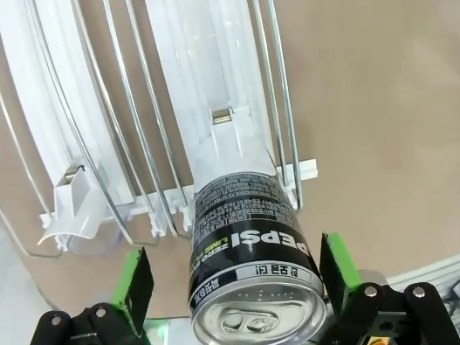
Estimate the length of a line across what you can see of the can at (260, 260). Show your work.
True size: about 4.8 cm
Opposite edges: (191, 271), (310, 253)
Size in the image = sqrt((310 - 191)^2 + (271 - 253)^2) = 120 px
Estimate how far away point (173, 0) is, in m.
0.190
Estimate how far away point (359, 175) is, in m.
0.261
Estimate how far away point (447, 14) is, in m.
0.201
